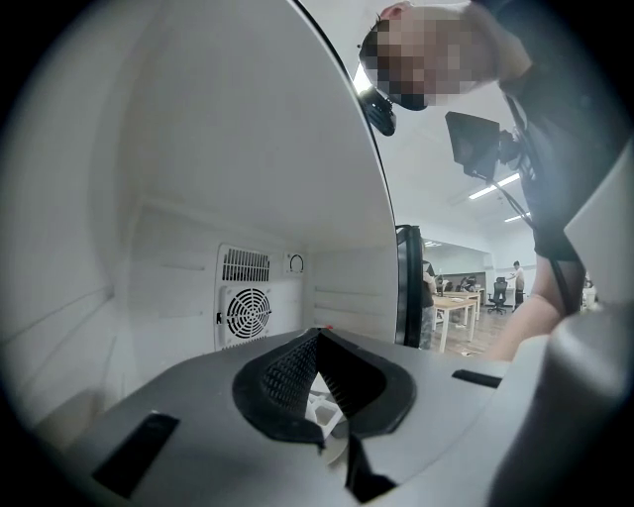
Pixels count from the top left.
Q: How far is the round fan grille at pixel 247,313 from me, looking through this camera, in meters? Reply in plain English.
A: Measured from the camera, the round fan grille at pixel 247,313 is 0.212 m away.
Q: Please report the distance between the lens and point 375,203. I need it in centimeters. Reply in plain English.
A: The camera is separated from point 375,203 by 15.2 cm.
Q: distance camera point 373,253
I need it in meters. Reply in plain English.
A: The camera is separated from point 373,253 by 0.302 m.
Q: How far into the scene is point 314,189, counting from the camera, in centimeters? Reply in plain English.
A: Point 314,189 has a depth from the camera of 13.2 cm.
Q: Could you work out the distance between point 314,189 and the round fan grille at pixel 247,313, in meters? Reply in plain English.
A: The actual distance between point 314,189 and the round fan grille at pixel 247,313 is close to 0.201 m.
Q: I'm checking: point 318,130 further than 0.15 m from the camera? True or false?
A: false
